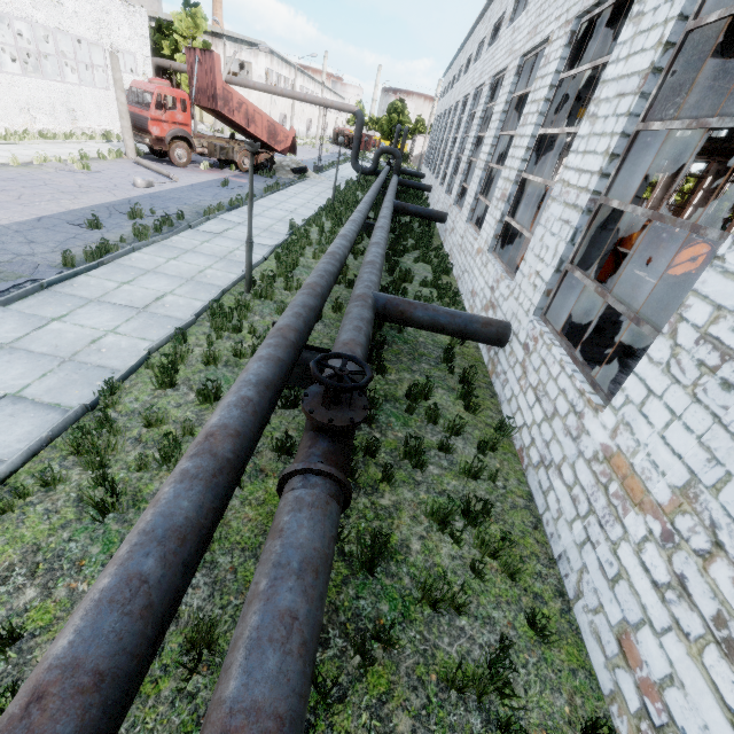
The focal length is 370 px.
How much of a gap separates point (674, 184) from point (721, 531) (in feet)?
121

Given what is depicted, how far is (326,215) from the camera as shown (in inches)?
710

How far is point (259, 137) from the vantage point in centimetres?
2389

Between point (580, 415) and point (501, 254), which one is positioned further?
point (501, 254)

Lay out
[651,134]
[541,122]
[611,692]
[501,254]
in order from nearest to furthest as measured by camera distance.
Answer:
1. [611,692]
2. [651,134]
3. [541,122]
4. [501,254]

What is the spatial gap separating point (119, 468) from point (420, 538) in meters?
3.81

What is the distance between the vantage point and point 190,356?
21.6 ft

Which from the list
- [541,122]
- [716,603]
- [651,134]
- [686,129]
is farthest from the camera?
[541,122]

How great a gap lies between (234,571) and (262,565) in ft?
4.37

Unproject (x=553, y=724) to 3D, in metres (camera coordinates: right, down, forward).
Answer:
(1.67, 3.20, 3.28)

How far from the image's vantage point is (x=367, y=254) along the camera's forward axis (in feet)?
33.3

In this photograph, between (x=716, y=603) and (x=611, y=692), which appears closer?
(x=716, y=603)

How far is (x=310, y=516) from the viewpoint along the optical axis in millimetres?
3064

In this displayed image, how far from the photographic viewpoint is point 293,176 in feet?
88.9

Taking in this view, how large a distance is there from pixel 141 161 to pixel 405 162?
194 feet

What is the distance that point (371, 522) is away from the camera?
460 centimetres

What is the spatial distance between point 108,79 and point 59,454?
31.9m

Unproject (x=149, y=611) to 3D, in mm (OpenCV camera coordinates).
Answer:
(-1401, 1578, 2365)

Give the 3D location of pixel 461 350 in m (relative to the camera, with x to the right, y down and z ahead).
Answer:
(2.34, -0.41, 9.09)

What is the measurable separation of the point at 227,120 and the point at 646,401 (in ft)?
91.5

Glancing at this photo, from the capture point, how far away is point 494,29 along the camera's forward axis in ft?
59.1

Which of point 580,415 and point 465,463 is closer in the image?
point 580,415

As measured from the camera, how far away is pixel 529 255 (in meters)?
7.60
